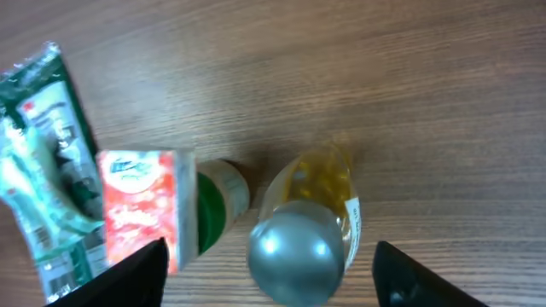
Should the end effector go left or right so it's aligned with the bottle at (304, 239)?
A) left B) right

B

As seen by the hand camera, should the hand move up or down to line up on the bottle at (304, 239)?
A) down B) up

B

